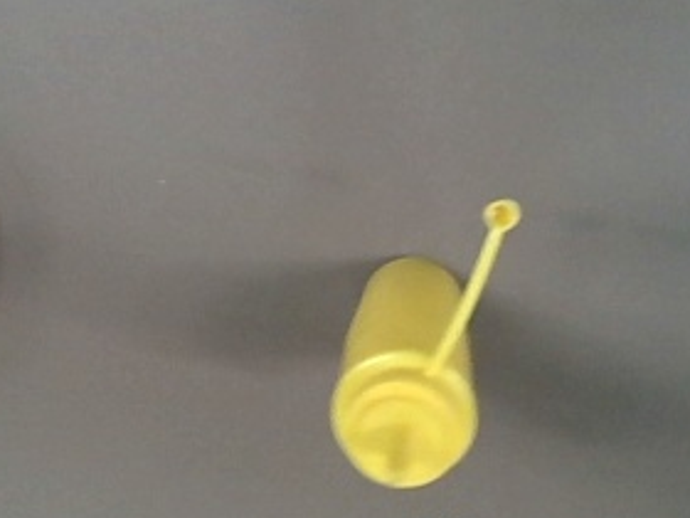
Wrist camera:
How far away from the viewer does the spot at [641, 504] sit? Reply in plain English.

The spot at [641, 504] lies at roughly 47.9 cm from the camera.

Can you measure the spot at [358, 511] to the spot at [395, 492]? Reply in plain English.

The real-world distance between the spot at [358, 511] and the spot at [395, 492] is approximately 2.2 cm.

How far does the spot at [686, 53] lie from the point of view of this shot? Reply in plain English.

Looking through the camera, the spot at [686, 53] is about 43.0 cm away.

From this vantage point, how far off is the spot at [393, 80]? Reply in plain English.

The spot at [393, 80] appears at a camera distance of 44.1 cm.

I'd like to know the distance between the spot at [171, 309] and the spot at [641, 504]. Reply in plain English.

The actual distance between the spot at [171, 309] and the spot at [641, 504] is close to 24.3 cm.

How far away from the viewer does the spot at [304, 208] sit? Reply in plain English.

The distance between the lens and the spot at [304, 208] is 45.9 cm.

